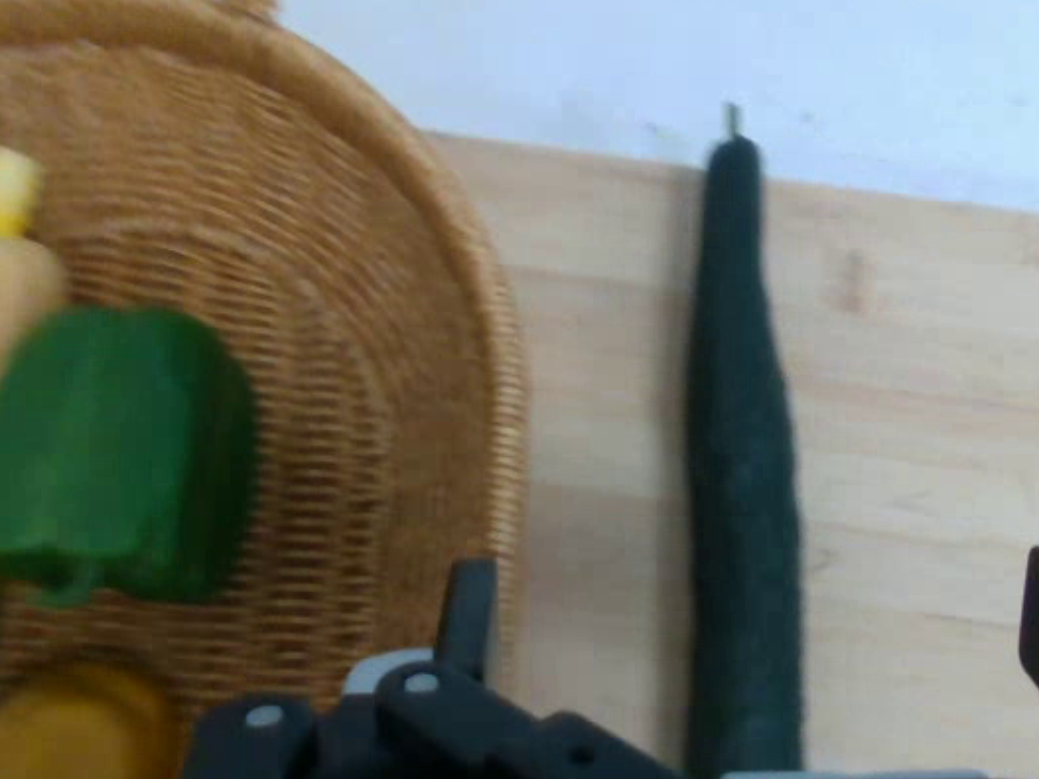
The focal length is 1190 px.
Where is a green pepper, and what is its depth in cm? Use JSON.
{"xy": [111, 454], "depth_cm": 31.8}
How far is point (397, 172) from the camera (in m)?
0.35
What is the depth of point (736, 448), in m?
0.37
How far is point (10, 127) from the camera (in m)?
0.37
